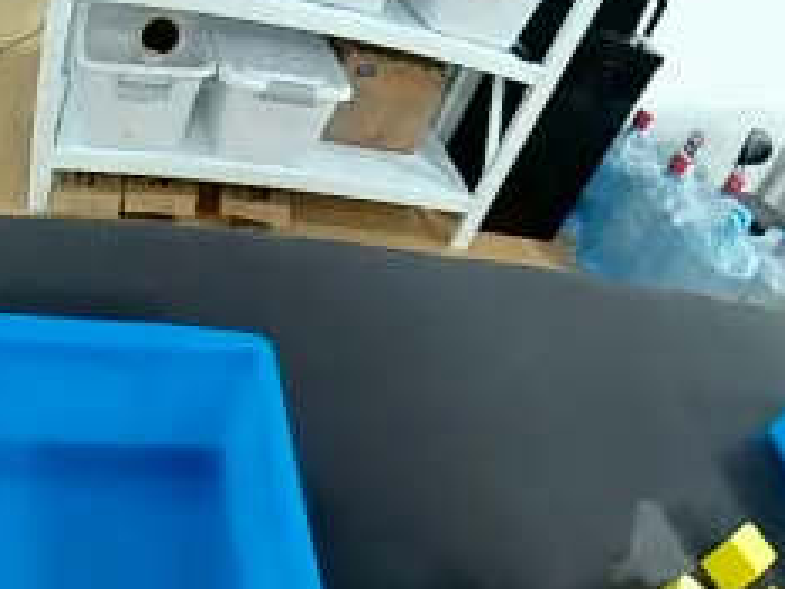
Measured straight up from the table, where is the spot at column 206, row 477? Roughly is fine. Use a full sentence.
The spot at column 206, row 477 is 0 centimeters above the table.
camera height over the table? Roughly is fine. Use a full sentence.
The camera is 27 centimeters above the table.
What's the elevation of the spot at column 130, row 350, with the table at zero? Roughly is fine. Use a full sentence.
The spot at column 130, row 350 is 6 centimeters above the table.
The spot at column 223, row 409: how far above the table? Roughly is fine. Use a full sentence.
Measured up from the table, the spot at column 223, row 409 is at 3 centimeters.
